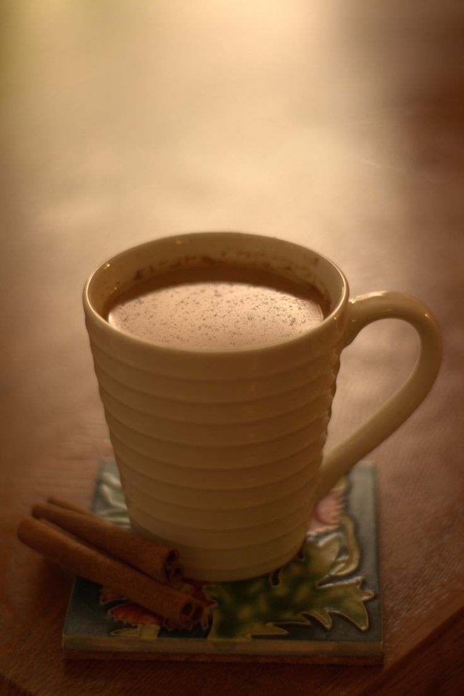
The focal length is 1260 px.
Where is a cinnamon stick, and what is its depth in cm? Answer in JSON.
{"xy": [111, 573], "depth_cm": 43.3}
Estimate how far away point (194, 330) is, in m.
0.427
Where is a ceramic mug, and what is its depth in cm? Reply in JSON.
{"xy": [239, 411], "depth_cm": 39.8}
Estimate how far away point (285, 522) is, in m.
0.436
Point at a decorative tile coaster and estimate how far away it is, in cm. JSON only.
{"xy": [260, 604], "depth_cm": 43.2}
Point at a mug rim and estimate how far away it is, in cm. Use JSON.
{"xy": [215, 351], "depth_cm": 38.8}
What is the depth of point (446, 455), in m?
0.510
